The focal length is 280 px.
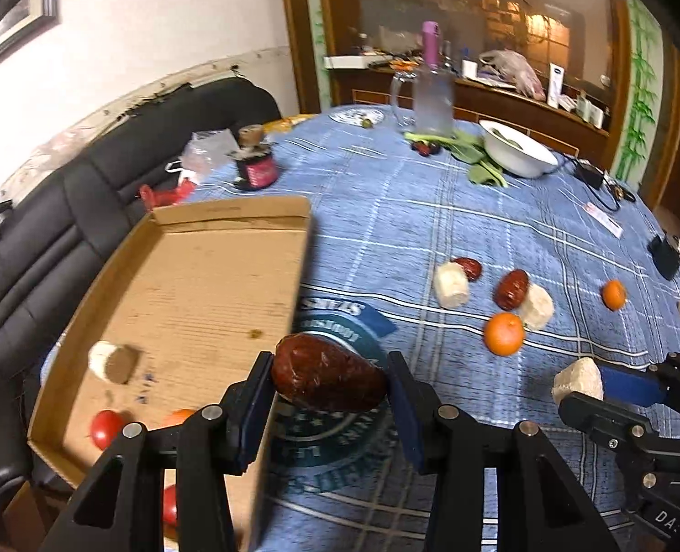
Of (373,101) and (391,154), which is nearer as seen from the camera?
(391,154)

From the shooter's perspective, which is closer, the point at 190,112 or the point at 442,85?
the point at 442,85

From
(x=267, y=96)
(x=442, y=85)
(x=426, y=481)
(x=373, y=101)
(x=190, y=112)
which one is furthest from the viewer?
(x=267, y=96)

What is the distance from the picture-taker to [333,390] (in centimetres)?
9.8

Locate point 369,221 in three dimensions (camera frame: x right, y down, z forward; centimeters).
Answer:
(3.3, -6.0, 30.4)

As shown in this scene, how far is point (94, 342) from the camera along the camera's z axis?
0.609 feet

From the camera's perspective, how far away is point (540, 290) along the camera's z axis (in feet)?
0.646

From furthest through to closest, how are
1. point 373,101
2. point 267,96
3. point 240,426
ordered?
point 267,96, point 373,101, point 240,426

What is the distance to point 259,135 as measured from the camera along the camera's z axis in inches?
12.85

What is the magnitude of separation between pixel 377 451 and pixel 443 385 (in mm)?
63

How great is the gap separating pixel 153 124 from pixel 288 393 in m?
1.206

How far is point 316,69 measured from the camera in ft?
4.107

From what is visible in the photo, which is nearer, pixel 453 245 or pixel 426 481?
pixel 426 481

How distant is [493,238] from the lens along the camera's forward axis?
27.7 centimetres

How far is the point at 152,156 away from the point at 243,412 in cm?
114.2

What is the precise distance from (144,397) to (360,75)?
1296 millimetres

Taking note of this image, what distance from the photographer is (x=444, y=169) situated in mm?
390

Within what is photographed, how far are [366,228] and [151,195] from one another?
690 millimetres

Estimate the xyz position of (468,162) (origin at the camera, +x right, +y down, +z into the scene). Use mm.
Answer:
(213, -189, 404)

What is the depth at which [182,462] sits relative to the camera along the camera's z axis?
0.166ft

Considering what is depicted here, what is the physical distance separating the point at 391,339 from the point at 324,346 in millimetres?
109

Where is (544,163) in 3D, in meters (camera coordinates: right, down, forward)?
(0.317, -0.177, 0.325)

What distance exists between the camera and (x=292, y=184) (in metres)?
0.375
